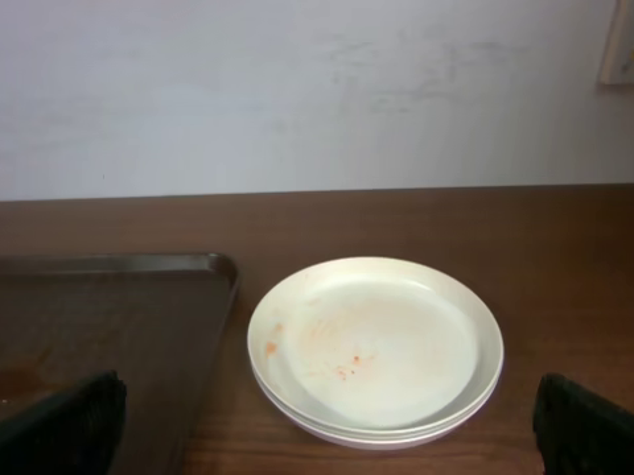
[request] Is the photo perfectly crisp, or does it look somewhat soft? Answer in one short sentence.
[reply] The photo looks somewhat soft.
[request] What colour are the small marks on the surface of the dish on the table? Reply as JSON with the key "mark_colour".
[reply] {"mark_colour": "orange-red"}
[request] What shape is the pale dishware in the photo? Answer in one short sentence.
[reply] The pale dishware is round.
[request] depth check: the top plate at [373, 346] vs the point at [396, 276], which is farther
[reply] the point at [396, 276]
